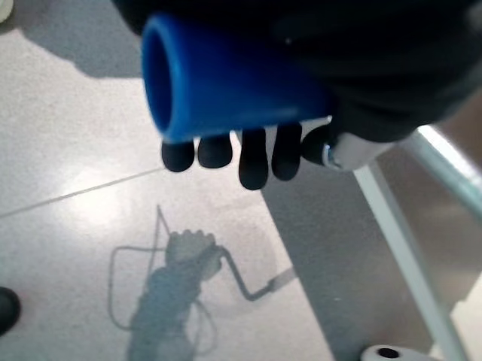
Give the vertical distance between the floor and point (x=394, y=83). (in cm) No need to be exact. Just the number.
42
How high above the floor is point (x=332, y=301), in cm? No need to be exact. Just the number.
0
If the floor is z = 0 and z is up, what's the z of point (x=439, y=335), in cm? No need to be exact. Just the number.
15
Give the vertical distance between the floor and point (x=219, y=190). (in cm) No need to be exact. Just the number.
0
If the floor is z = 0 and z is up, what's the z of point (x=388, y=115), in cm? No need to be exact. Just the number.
41
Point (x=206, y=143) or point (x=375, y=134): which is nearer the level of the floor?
point (x=206, y=143)
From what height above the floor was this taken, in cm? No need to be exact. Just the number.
45
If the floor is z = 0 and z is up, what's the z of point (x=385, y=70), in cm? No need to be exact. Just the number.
42
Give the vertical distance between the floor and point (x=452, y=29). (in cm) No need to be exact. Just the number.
43
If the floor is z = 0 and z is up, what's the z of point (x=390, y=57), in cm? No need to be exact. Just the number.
43
